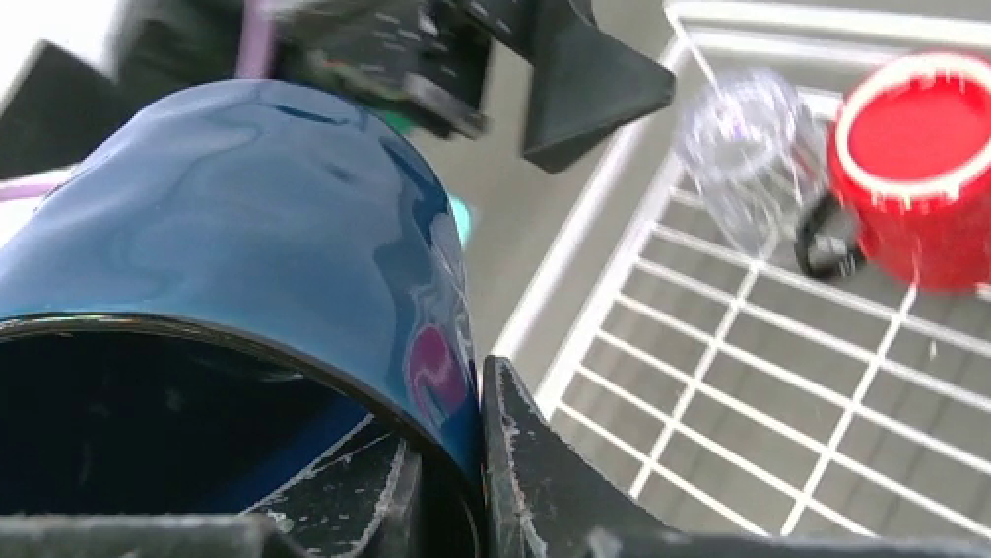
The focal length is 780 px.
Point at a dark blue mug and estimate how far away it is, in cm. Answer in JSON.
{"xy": [237, 284], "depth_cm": 9.8}
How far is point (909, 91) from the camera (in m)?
0.349
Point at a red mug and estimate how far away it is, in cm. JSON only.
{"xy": [938, 166], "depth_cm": 32.6}
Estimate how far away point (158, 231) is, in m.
0.104
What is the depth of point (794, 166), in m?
0.390
